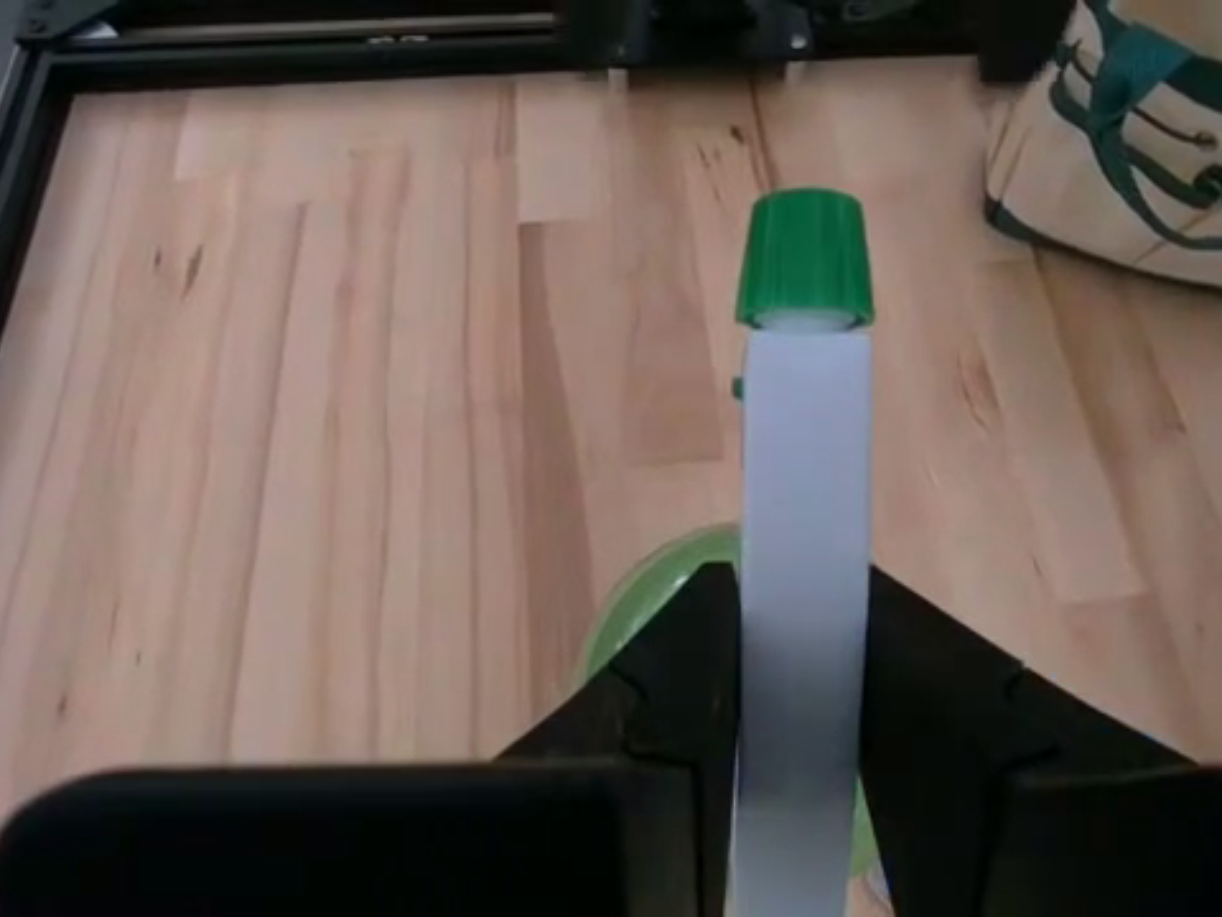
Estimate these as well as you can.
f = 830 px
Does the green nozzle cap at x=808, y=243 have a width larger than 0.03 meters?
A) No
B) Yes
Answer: A
